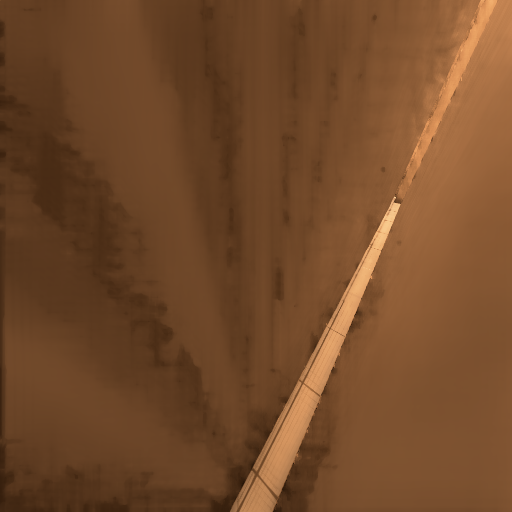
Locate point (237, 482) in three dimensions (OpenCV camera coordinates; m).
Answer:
(-0.045, 0.546, 0.447)

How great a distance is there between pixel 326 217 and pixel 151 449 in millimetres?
235

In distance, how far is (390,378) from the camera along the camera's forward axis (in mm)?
132

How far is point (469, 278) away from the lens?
0.091 metres

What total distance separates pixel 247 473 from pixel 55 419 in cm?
77.8

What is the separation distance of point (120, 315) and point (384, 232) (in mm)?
2160

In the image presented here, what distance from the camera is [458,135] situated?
325 mm

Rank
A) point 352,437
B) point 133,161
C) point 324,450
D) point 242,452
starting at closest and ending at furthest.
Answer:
point 133,161
point 352,437
point 324,450
point 242,452

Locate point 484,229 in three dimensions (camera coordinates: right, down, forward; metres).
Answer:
(0.121, -0.014, 0.098)

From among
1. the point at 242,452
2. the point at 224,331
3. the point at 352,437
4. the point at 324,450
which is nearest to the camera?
the point at 224,331

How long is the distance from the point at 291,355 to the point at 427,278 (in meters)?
0.312

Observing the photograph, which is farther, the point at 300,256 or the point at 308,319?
the point at 308,319

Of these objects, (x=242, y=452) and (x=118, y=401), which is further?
(x=242, y=452)

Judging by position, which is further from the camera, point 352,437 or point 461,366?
point 352,437

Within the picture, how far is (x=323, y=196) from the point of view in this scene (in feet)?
0.587

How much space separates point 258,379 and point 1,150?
278 millimetres

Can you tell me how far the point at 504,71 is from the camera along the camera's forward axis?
210mm

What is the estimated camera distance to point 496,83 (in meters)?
0.222

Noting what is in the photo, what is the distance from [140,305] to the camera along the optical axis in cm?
6.6

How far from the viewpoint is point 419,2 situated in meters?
0.196

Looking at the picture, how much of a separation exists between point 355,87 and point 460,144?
25.5 cm

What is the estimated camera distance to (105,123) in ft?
0.137

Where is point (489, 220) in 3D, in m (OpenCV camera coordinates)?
(0.123, -0.019, 0.098)
